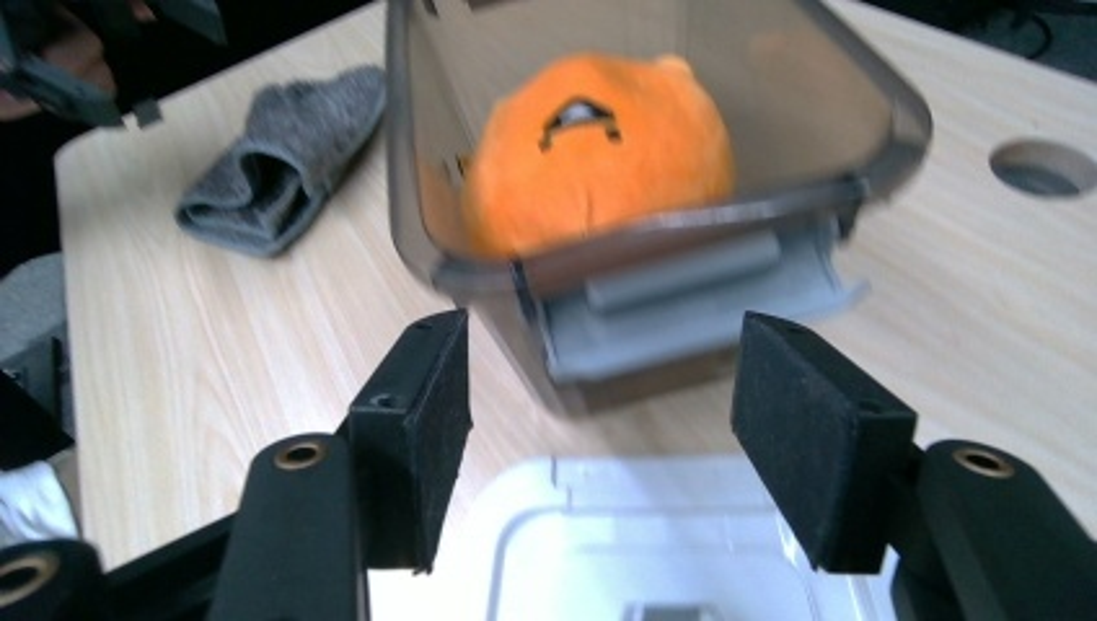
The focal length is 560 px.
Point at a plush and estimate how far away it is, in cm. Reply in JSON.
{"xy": [604, 151], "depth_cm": 20.7}
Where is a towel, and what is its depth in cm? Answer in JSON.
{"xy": [252, 203], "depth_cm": 39.1}
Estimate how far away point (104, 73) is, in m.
0.366
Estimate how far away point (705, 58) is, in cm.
30.3
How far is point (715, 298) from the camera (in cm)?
16.5
